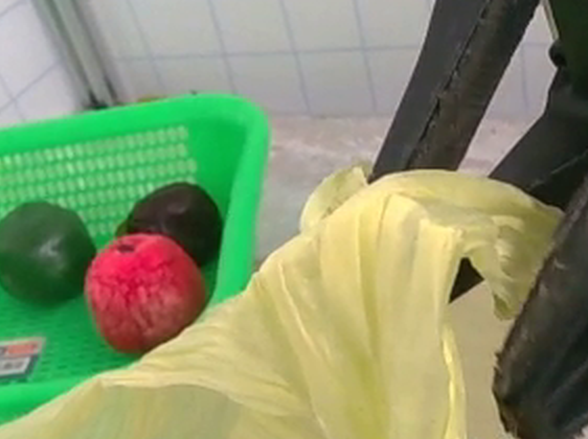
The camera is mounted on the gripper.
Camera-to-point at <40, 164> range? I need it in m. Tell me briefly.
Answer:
About 0.60 meters.
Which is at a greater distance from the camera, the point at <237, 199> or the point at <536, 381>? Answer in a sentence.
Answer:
The point at <237, 199> is farther.
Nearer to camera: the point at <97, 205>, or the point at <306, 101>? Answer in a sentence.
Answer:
The point at <97, 205> is in front.
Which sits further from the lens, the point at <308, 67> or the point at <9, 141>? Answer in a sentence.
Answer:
The point at <308, 67> sits farther back.
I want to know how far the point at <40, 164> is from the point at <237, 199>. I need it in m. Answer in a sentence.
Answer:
I get 0.20 meters.
